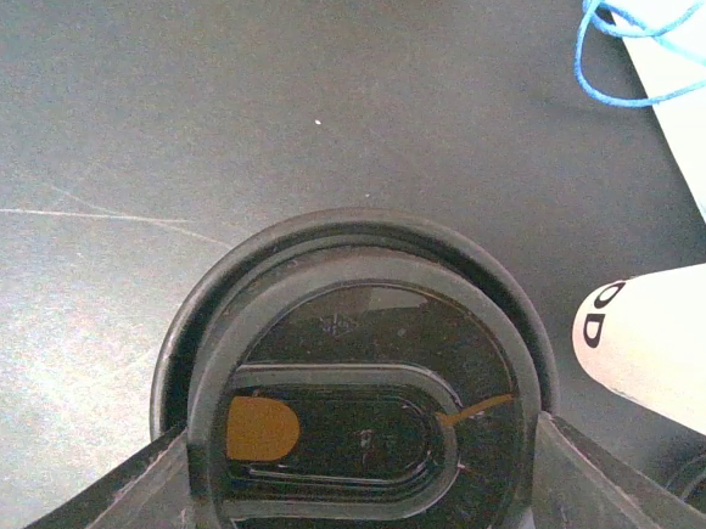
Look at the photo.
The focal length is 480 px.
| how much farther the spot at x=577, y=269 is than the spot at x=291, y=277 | 0.189 m. |
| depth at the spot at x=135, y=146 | 0.244 m. |
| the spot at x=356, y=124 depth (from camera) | 0.259 m. |
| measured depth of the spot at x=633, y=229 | 0.274 m. |
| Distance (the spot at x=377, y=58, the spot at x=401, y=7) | 0.033 m. |
